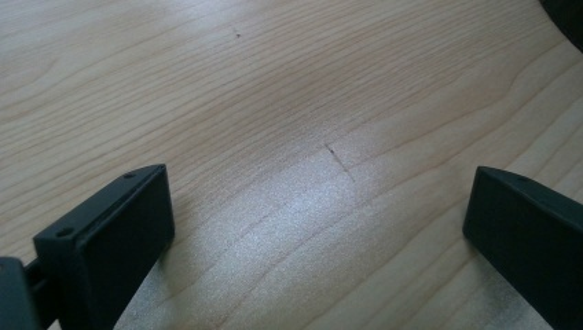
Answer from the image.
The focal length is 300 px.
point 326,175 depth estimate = 106 millimetres.
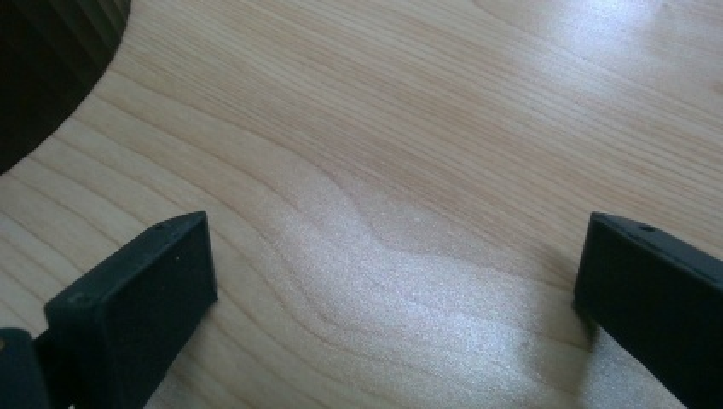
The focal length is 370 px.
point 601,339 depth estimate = 93 millimetres.
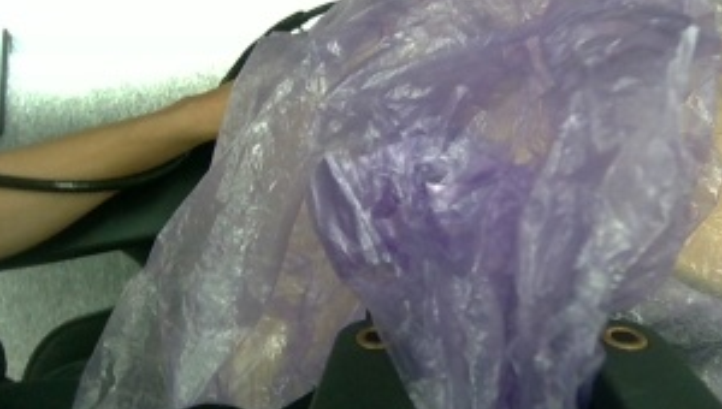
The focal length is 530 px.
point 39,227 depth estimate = 471 millimetres.
